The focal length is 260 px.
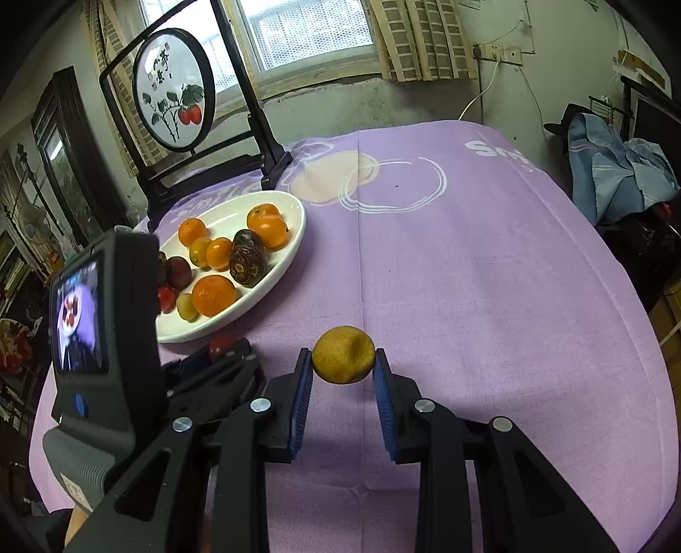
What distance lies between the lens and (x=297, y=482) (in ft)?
0.436

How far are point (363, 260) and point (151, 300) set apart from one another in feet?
0.626

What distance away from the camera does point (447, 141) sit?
38.0 centimetres

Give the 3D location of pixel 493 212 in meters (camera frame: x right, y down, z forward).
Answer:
(0.166, -0.085, 0.243)

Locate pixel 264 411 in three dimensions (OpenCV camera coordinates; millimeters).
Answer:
(-24, 38, 73)

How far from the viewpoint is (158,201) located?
0.519 metres

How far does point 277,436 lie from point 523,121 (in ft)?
4.217

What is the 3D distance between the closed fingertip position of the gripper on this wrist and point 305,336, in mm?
85

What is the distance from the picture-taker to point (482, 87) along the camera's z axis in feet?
2.238

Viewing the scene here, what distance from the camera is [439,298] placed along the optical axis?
0.644ft

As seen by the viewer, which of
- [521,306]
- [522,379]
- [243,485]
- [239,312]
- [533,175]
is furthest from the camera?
[533,175]

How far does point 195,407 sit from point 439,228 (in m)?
0.251

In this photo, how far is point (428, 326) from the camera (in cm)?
18.4

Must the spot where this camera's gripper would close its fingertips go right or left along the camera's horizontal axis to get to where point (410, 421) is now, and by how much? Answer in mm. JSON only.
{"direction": "right", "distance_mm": 20}

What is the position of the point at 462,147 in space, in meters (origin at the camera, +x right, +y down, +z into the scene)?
(0.199, -0.235, 0.353)

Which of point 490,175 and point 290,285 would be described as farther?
point 490,175

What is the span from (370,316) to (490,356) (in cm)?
9.7

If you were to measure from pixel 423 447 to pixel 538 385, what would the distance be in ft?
0.408

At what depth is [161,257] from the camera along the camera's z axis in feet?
0.806

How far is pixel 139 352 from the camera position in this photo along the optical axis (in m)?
0.073

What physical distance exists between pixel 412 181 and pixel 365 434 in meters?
0.299

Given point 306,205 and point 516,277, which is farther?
point 306,205

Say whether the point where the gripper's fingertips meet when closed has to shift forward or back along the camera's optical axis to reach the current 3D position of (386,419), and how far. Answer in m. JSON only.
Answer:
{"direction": "back", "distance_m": 0.049}

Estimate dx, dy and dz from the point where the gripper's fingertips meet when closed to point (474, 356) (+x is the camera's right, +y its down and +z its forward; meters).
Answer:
(0.088, 0.008, 0.028)

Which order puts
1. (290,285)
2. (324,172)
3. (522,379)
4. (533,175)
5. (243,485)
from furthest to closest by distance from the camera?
(324,172) → (533,175) → (290,285) → (522,379) → (243,485)

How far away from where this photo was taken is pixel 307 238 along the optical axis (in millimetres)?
296

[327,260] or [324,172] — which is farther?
[324,172]
